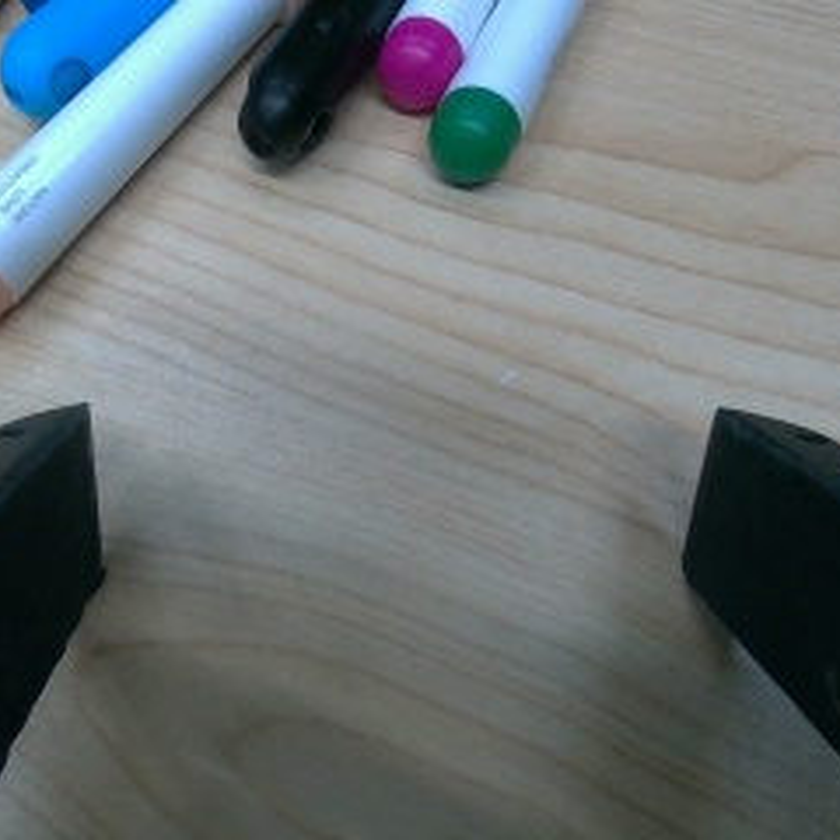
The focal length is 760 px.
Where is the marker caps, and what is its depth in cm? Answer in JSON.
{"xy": [477, 131], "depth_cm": 12.4}
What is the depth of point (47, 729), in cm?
9.4
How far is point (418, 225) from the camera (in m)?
0.130
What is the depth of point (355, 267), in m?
0.126
